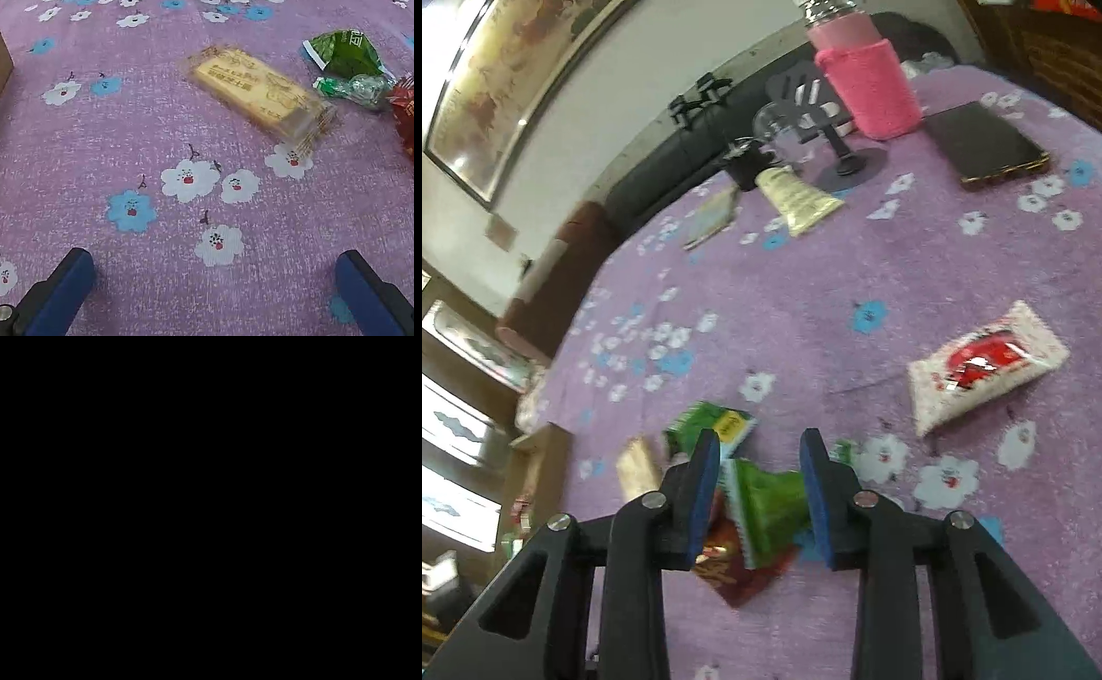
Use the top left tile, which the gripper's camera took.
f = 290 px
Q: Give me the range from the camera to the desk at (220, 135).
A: Roughly 14.8 centimetres
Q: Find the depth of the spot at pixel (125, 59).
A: Roughly 18.6 centimetres
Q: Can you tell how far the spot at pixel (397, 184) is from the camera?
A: Roughly 12.8 centimetres
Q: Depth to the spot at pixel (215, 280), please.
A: Roughly 10.8 centimetres
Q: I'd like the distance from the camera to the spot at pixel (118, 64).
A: Roughly 18.4 centimetres
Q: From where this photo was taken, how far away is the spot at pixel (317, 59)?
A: Roughly 17.1 centimetres
